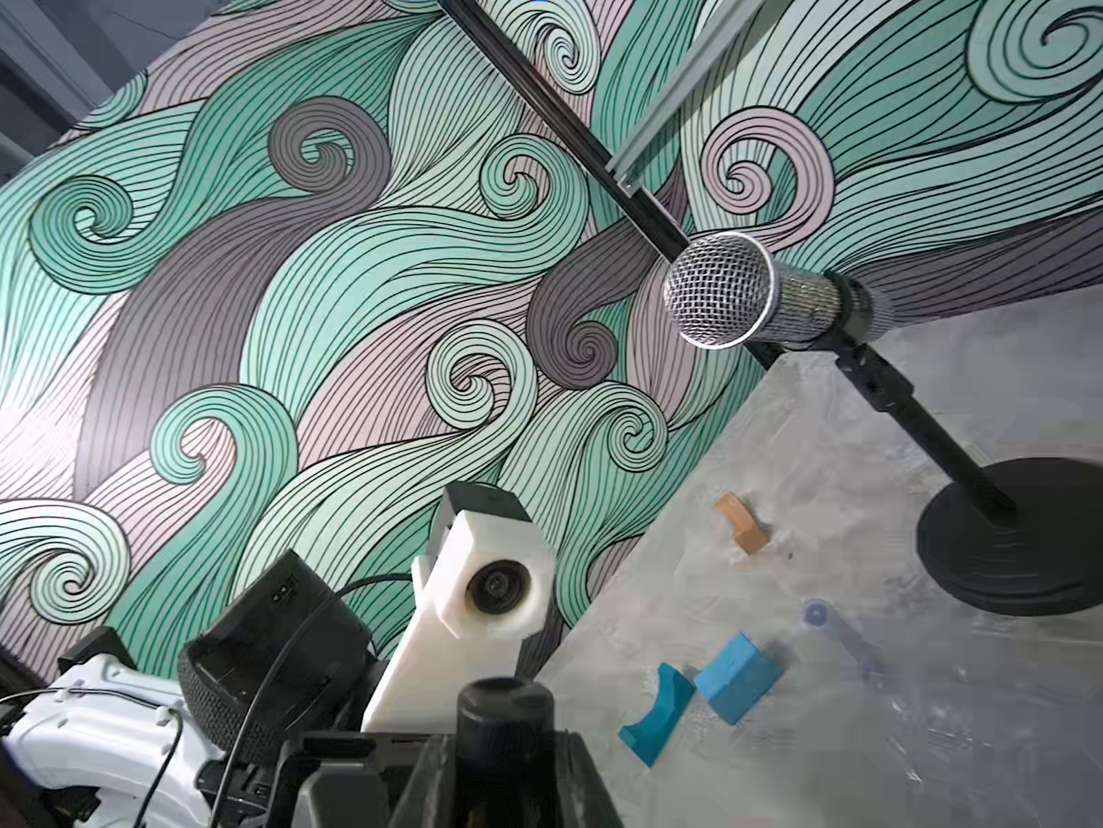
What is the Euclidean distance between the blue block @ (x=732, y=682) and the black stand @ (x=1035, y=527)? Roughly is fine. 21cm or so.
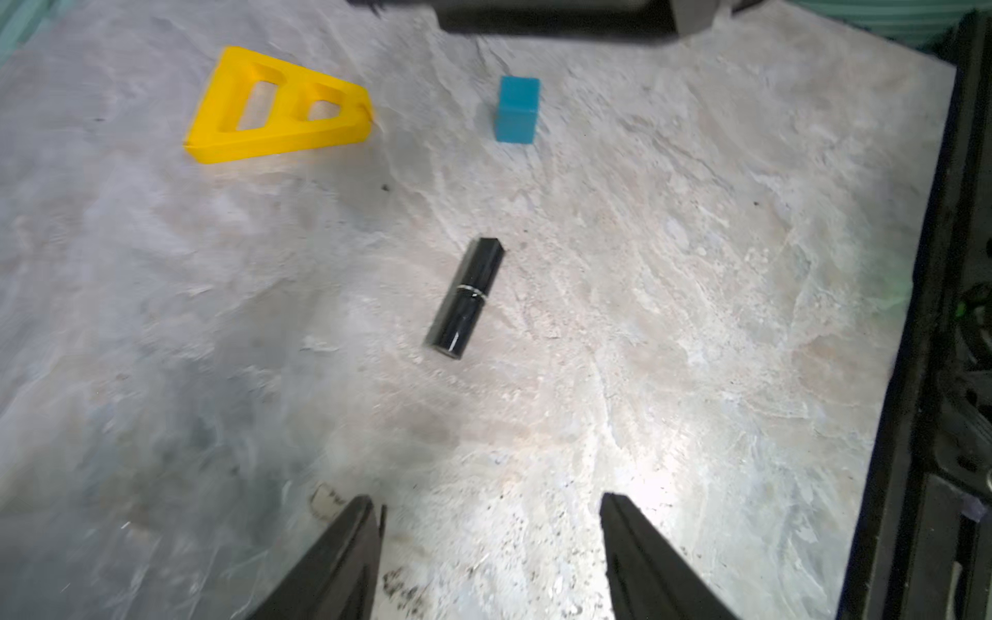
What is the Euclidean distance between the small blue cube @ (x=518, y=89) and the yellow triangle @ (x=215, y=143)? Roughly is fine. 22cm or so.
